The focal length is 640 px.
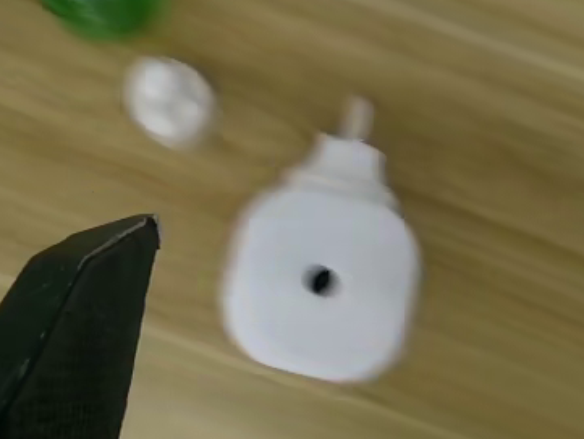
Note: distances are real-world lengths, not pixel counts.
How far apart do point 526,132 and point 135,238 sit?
0.166 meters

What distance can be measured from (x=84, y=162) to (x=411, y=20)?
0.123 m

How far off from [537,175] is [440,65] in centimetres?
5.1

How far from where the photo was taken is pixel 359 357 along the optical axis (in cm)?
18.4

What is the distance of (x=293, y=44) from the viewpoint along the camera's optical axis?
21.9 centimetres

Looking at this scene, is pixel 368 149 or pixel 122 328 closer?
pixel 122 328

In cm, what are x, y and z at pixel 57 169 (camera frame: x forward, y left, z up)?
(21.6, 7.8, 1.7)

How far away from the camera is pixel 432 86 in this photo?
0.217m

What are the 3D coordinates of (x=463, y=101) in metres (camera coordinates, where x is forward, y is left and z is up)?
(0.217, -0.060, 0.041)

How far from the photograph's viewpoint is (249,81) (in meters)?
0.218

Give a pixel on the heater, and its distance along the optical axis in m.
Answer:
[319, 281], 0.189 m

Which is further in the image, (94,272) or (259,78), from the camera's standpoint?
(259,78)

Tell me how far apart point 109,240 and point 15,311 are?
0.018 meters

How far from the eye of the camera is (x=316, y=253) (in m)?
0.185

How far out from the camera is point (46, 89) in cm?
21.6

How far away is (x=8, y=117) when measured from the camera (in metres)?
0.217

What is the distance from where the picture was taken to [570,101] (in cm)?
21.8

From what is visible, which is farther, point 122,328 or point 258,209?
point 258,209
